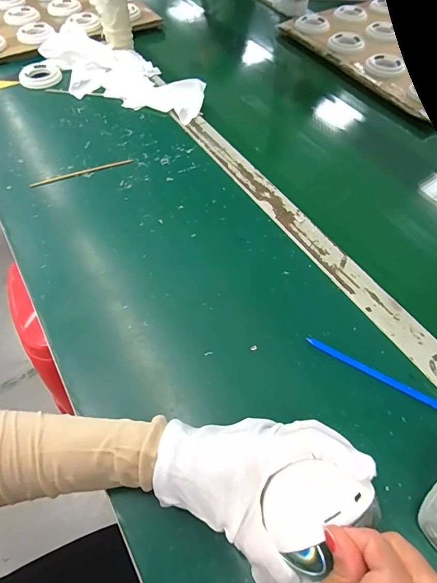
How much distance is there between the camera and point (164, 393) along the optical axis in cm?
33.5

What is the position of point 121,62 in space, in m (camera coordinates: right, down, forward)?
(-0.192, -0.451, 0.713)

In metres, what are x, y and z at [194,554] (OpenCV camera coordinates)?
(-0.018, 0.199, 0.273)

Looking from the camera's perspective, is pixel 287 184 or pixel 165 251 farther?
pixel 287 184

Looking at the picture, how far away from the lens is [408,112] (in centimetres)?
64.3

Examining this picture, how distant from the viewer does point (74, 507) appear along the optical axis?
0.974 metres

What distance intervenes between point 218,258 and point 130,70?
1.620ft

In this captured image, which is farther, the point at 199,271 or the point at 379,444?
the point at 199,271

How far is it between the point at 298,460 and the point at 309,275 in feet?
0.748

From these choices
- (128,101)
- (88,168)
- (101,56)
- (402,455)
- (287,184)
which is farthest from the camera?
(287,184)

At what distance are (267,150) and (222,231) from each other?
3.247ft

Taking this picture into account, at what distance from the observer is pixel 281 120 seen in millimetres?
1237

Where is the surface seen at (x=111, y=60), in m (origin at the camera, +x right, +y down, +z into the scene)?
(-0.210, -0.453, 0.710)

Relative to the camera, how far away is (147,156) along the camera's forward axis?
1.800 ft

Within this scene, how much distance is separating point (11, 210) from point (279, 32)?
2.501ft

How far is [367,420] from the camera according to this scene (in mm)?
326

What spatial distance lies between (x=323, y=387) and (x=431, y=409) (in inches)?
3.87

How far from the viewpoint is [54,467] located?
0.263 metres

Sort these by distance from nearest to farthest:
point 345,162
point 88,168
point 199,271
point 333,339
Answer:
1. point 333,339
2. point 199,271
3. point 88,168
4. point 345,162

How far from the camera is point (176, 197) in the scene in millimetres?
494

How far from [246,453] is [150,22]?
0.953 m

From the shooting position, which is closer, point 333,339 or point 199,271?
point 333,339

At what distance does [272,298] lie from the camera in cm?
40.1
